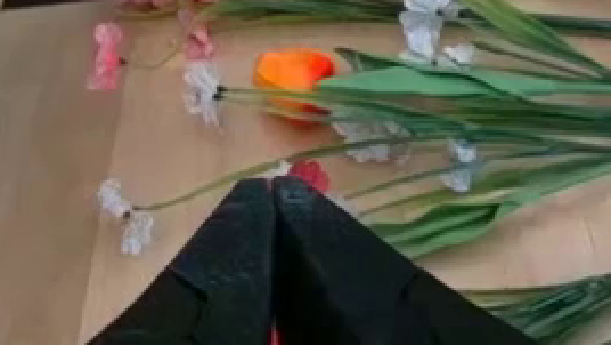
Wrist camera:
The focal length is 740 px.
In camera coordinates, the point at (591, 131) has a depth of 35.8 cm.
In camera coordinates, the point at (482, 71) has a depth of 36.0 cm.
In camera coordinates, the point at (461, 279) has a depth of 31.7 cm.
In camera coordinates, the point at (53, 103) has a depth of 39.3 cm.
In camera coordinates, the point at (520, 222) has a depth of 33.3 cm.
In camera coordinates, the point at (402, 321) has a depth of 6.8 cm.
